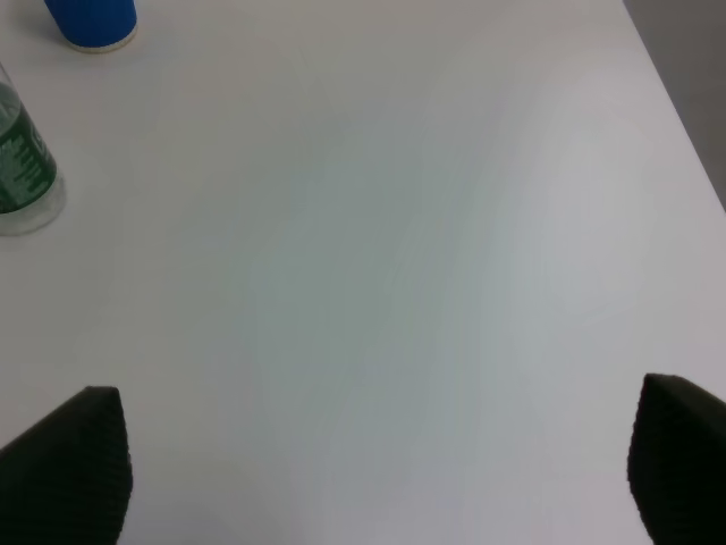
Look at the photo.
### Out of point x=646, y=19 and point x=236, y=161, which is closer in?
Point x=236, y=161.

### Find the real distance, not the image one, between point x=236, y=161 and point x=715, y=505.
Approx. 39cm.

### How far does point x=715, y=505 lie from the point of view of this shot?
Approx. 10cm.

